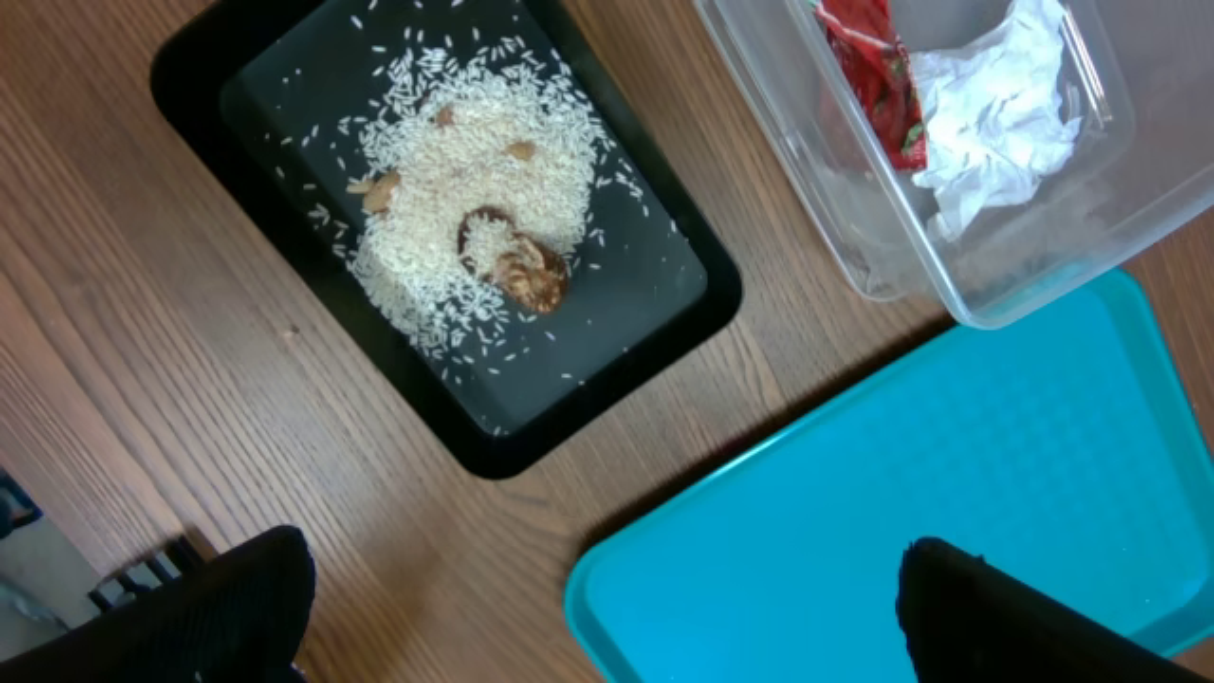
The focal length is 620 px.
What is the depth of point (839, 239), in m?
0.36
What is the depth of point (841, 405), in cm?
38.2
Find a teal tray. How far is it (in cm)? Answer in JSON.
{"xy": [1013, 446], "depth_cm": 40.6}
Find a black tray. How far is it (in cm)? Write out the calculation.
Location: (262, 73)
Endpoints: (315, 294), (593, 59)
Apparent span = √((593 − 315)² + (294 − 59)²) = 364 px
Physical span ≈ 19.8 cm
Depth = focal length × physical span / apparent span = 620 × 19.8 / 364 = 33.7 cm
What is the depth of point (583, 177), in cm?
34.5
